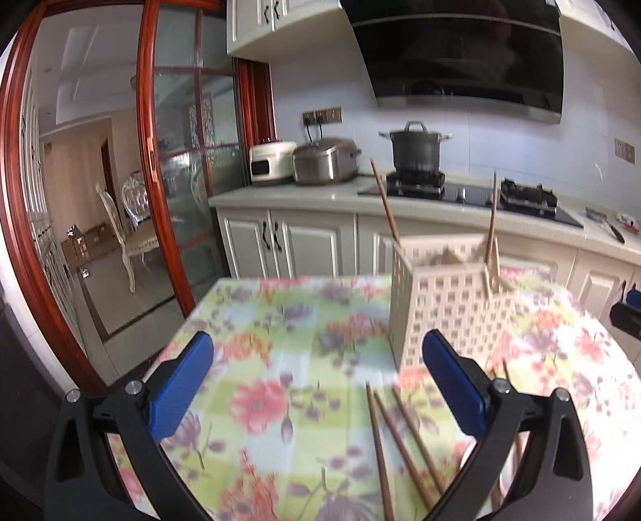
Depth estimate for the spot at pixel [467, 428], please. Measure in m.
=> Somewhere near 0.058 metres.
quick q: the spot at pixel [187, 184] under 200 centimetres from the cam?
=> Yep
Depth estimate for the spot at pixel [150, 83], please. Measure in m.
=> The camera is 0.785 metres from the spot at pixel [150, 83].
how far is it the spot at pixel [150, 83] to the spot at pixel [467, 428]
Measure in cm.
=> Roughly 145.0 centimetres in a straight line.
